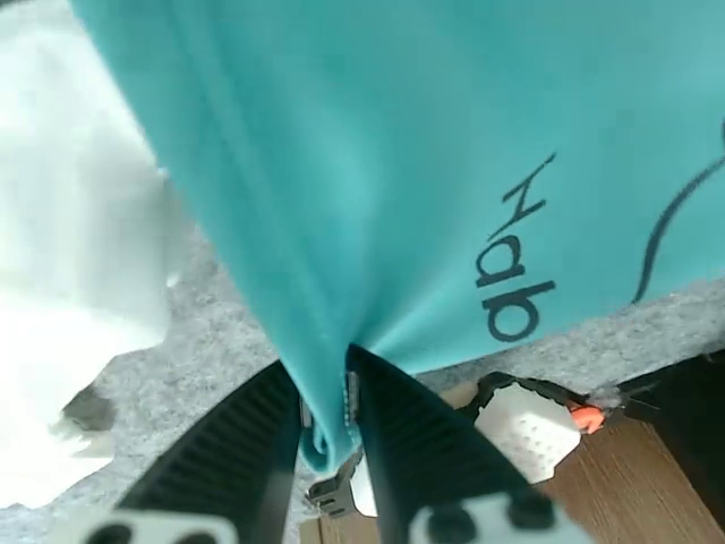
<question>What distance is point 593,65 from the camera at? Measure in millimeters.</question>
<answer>124 mm</answer>
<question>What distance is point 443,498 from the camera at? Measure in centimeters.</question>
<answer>8.3 cm</answer>
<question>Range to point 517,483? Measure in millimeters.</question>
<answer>84 mm</answer>
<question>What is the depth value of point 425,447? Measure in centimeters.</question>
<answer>9.4 cm</answer>
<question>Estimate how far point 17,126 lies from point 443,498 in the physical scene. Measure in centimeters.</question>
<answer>9.0 cm</answer>
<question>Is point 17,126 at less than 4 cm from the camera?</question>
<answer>Nope</answer>
